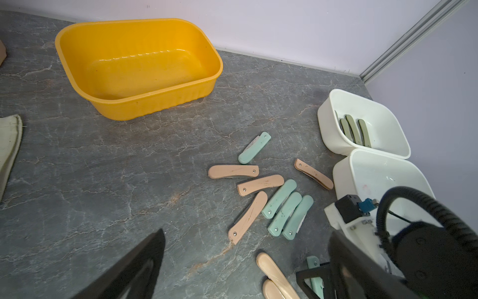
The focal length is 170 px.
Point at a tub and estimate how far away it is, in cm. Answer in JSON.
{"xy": [160, 103], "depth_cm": 30.0}
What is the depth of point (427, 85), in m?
0.54
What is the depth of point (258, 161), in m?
0.35
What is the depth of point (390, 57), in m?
0.62
